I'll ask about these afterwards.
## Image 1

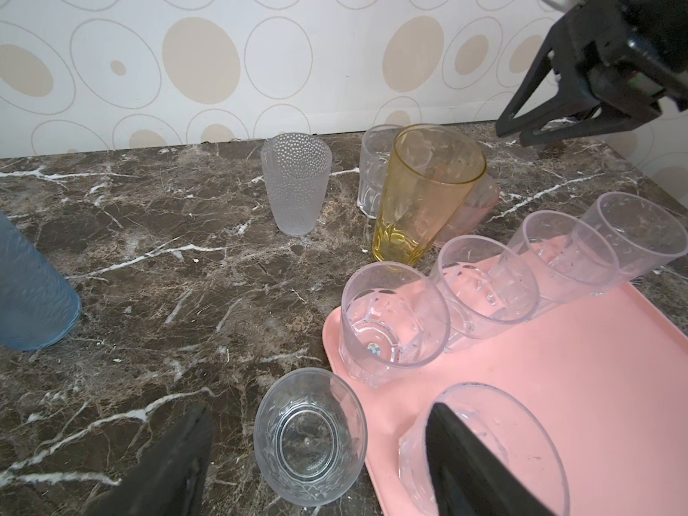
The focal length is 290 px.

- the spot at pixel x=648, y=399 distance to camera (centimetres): 31.7
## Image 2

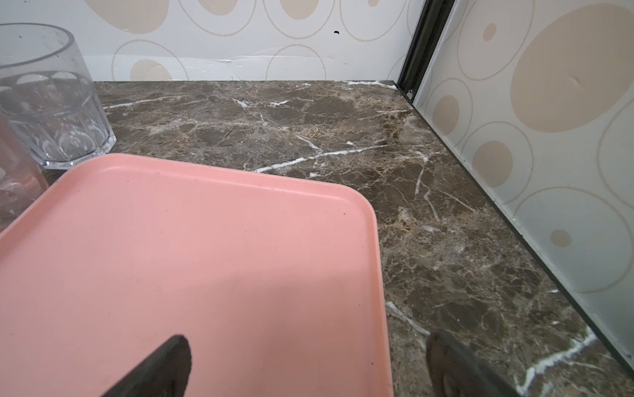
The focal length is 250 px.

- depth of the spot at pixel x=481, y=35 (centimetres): 34.0
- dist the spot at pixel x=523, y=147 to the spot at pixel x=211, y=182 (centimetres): 35.4
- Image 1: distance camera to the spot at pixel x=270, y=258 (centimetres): 34.8
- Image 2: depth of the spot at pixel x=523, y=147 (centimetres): 30.1
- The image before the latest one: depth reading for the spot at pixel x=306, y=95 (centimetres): 48.5
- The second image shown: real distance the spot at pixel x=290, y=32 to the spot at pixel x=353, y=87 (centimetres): 12.1
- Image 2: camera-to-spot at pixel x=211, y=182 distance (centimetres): 23.1
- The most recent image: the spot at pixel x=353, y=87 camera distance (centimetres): 39.2
